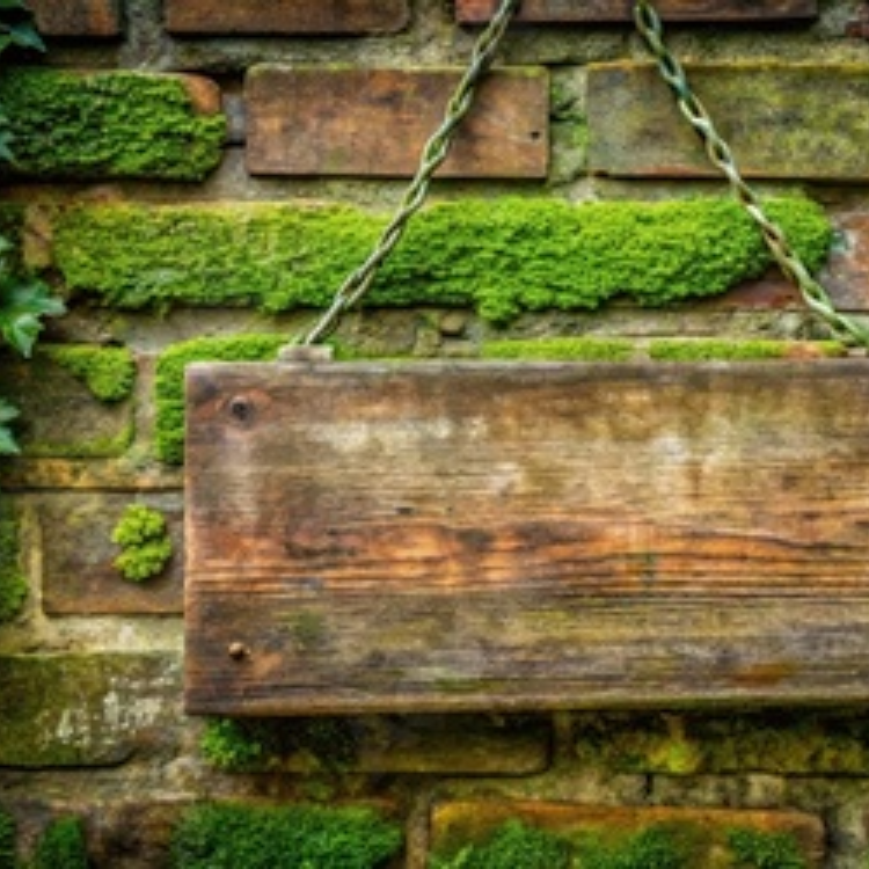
Tell me the distance between the weathered brick at column 745, row 119 and the weathered wooden plank at column 589, row 533. Roughly is fine. Answer in a sentence.
Answer: Between the weathered brick at column 745, row 119 and the weathered wooden plank at column 589, row 533, the distance is 32 cm.
Estimate the distance between the camera and the weathered brick at column 745, row 119. Roughly is fine. Answer in a sentence.
Answer: The photo places the weathered brick at column 745, row 119 at a depth of 109 cm.
Give me the depth of the red brick at column 394, row 123. Roughly is fine. Answer in a sentence.
Answer: The z-distance from the camera to the red brick at column 394, row 123 is 110 cm.
Please report the distance between the lens and the weathered wooden plank. Roughly is fine. Answer in a sentence.
Answer: Relative to the camera, the weathered wooden plank sits at a depth of 104 cm.
what is distance between the red brick at column 394, row 123 and the spot at pixel column 338, row 516
Roughly is fine. Answer in a sentence.
Answer: The spot at pixel column 338, row 516 lies at a distance from the red brick at column 394, row 123 of about 28 cm.
